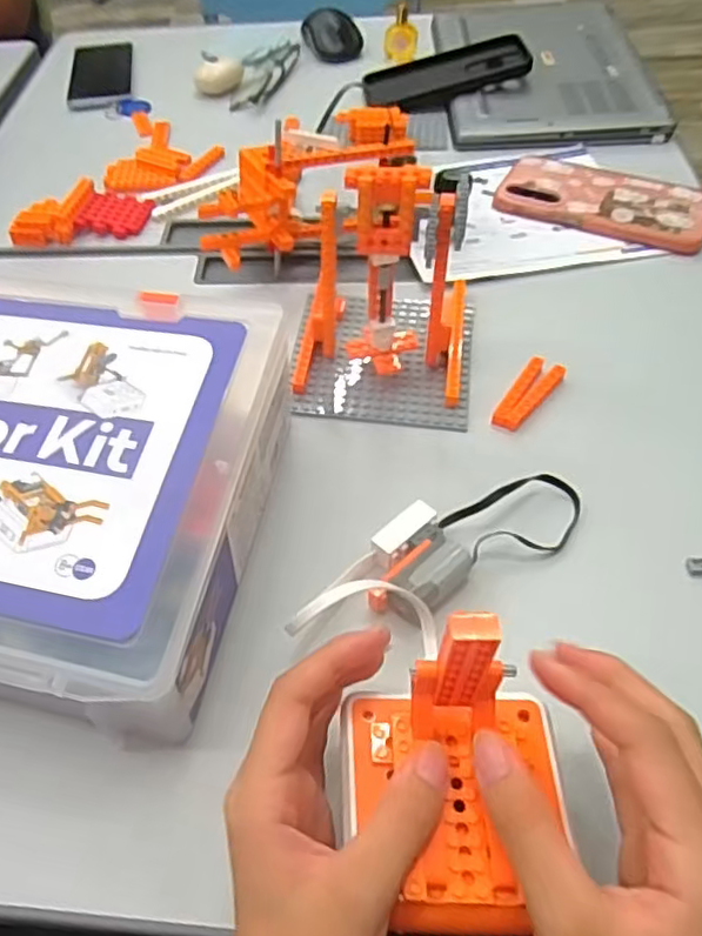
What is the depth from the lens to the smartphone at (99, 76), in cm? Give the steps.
Edges: (99, 44), (99, 107)
Real size across the view ≈ 7.7 cm
Size in pixels = 107 - 44 = 63 px
Focal length ≈ 710 px
Depth = focal length * real size / size in pixels = 710 * 7.7 / 63 = 86.8 cm
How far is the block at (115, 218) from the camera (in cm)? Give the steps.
Edges: (79, 212), (148, 222)
Real size across the view ≈ 6.3 cm
Size in pixels = sqrt((148 - 79)^2 + (222 - 212)^2) = 70 px
Depth = focal length * real size / size in pixels = 710 * 6.3 / 70 = 63.9 cm
